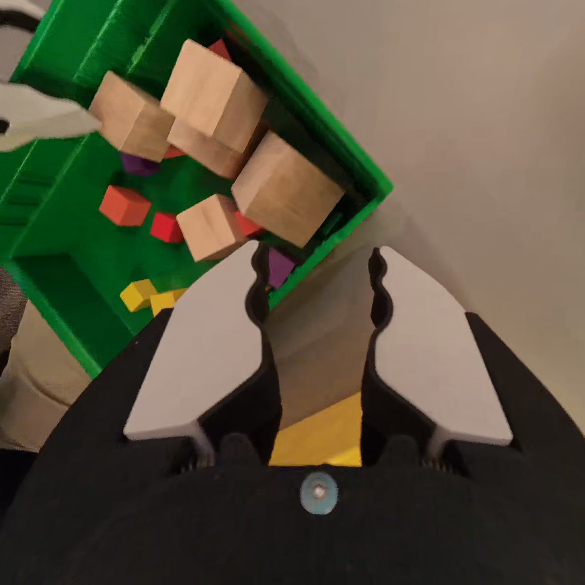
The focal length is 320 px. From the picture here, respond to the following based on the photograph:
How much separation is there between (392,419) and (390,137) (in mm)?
220

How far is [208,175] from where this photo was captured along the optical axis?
10.97 inches

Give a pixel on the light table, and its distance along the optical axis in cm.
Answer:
[473, 56], 20.0 cm

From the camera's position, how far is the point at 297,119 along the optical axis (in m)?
0.238

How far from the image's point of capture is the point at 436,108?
0.214 meters

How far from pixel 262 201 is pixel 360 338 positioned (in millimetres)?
138

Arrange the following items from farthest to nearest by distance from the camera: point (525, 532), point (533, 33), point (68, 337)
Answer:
point (68, 337)
point (533, 33)
point (525, 532)

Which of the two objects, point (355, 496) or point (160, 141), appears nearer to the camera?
point (355, 496)

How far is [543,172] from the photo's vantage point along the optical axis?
199 millimetres

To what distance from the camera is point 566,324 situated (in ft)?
0.697

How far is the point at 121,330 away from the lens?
33.7 centimetres

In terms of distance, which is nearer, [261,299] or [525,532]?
[525,532]

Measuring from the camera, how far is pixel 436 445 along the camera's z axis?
62mm

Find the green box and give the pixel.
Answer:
(60, 56)

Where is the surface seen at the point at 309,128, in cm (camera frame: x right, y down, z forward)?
(1.3, -11.8, 22.2)

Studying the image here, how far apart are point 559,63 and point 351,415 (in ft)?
0.889

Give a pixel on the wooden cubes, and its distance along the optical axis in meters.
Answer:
[287,196], 0.201 meters

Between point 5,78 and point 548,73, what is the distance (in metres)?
0.493

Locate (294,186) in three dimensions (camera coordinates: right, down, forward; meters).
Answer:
(0.002, -0.067, 0.198)

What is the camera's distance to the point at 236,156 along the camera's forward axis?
0.220 meters
